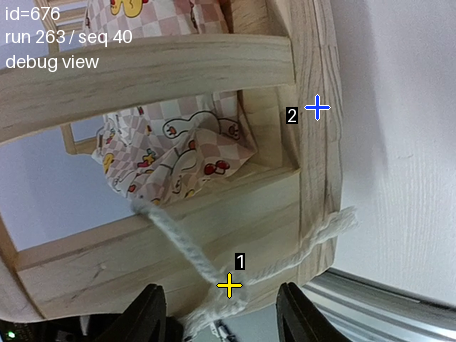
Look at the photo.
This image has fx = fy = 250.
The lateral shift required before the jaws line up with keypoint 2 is 5.6 centimetres to the right.
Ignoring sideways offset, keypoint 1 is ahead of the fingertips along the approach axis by 2.2 centimetres.
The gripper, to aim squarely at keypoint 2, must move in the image up.
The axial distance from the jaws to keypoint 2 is 7.2 centimetres.
